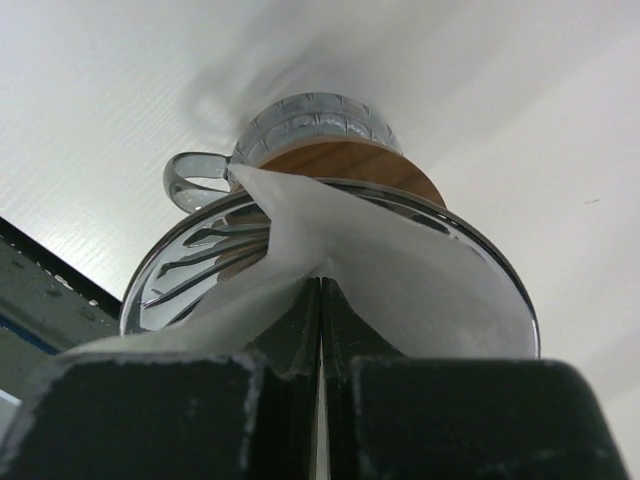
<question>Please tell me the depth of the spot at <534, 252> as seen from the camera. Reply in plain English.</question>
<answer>Depth: 30.4 centimetres.</answer>
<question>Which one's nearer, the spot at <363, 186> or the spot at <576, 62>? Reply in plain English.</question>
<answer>Looks like the spot at <363, 186>.</answer>
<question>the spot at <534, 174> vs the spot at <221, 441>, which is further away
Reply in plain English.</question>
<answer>The spot at <534, 174>, it's more distant.</answer>
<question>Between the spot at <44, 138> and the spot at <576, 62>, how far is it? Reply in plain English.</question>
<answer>Close to 33.4 centimetres.</answer>
